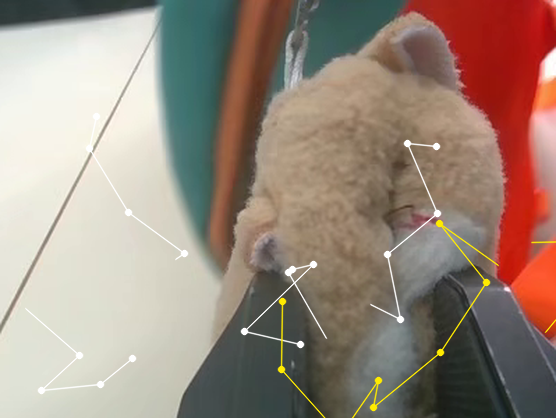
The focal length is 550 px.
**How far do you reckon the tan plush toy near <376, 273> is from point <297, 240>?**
1.2 centimetres

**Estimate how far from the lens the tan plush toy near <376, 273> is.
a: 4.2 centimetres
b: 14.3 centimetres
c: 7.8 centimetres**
c

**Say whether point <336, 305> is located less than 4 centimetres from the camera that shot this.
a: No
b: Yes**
a

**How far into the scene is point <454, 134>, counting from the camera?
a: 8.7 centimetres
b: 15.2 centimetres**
a

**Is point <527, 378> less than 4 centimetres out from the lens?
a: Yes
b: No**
b

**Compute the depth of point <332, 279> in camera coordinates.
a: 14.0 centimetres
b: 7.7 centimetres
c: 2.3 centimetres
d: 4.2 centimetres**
b

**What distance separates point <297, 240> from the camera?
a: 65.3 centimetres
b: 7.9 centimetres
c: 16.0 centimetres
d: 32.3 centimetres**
b

